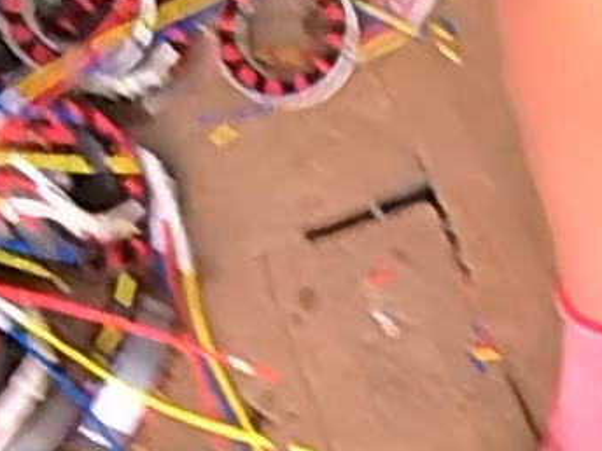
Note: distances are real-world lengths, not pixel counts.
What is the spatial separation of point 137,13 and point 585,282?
1.206 feet

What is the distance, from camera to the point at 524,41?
390mm

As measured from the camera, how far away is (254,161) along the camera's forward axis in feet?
2.73

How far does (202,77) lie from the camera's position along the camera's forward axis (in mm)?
831

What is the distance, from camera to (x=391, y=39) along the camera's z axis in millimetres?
802

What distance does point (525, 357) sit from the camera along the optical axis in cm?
76.5

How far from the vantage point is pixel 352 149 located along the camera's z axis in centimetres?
82.8

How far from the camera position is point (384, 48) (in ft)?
2.63

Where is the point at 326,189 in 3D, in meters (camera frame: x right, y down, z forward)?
(0.016, -0.023, 0.822)

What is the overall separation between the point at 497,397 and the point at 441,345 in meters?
0.04

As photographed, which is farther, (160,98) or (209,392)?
(160,98)

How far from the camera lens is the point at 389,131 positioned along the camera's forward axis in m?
0.82

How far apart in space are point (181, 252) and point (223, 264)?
5.2 centimetres

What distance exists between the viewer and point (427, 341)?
76.9 centimetres

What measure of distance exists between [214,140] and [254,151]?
1.07 inches

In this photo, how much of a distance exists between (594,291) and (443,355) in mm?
292

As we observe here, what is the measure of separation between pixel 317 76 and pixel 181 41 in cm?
8.7

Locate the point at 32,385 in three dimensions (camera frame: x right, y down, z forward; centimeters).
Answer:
(-13.4, 8.0, 65.8)

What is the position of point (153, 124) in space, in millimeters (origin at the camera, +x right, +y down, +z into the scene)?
(-93, -63, 819)
